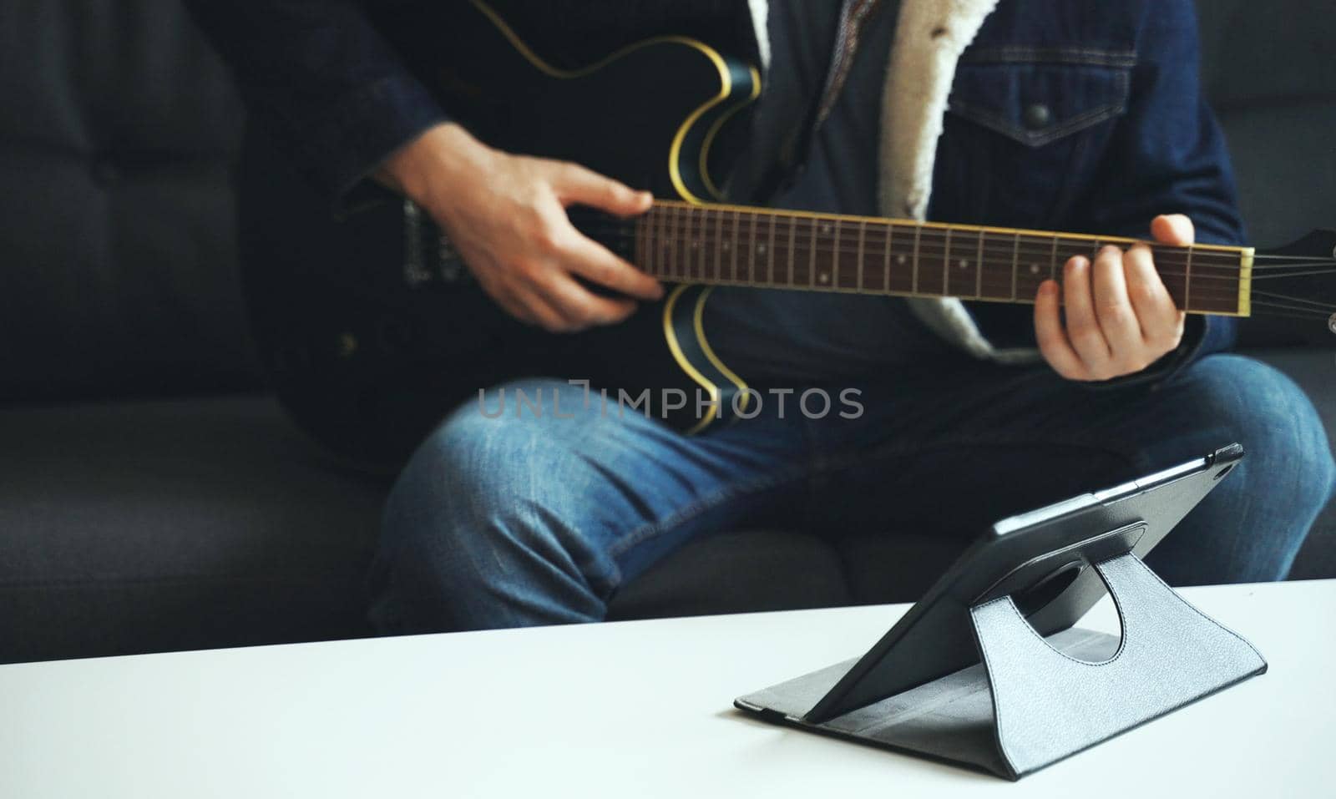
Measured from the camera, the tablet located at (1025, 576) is 88 centimetres away.
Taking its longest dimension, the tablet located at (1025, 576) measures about 26 centimetres.
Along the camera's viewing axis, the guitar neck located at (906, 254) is 127 centimetres out.
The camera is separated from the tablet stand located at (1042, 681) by 85 centimetres.
